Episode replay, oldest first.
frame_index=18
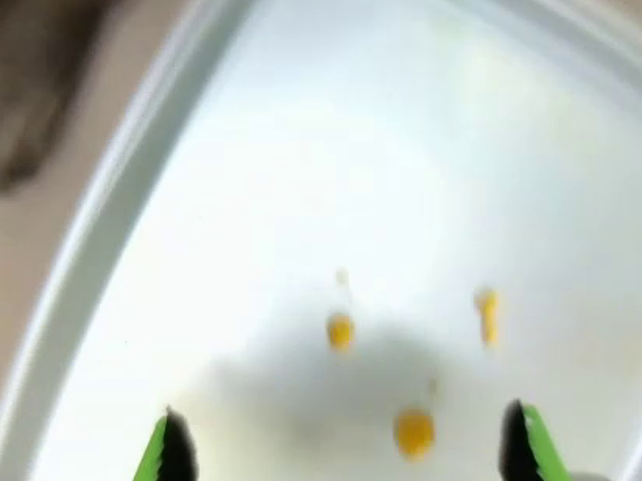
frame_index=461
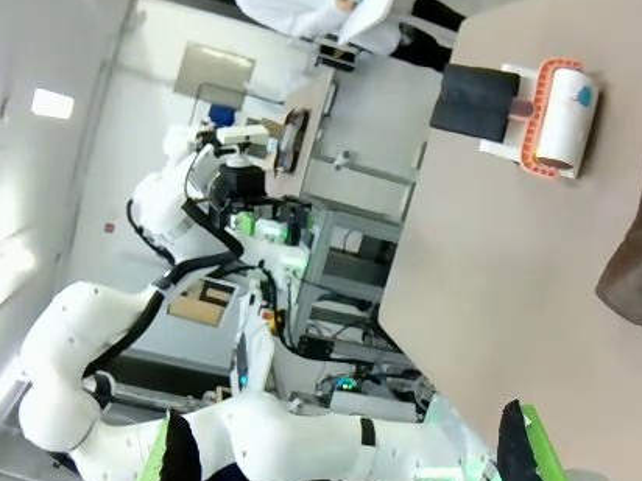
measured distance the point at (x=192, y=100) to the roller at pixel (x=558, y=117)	555.2 cm
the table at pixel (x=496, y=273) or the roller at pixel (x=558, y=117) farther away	the table
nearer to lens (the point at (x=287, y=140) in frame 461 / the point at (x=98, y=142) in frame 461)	the point at (x=287, y=140) in frame 461
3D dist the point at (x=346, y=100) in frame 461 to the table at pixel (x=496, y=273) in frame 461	467.6 cm
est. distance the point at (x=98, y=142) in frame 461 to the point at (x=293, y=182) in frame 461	392.8 cm
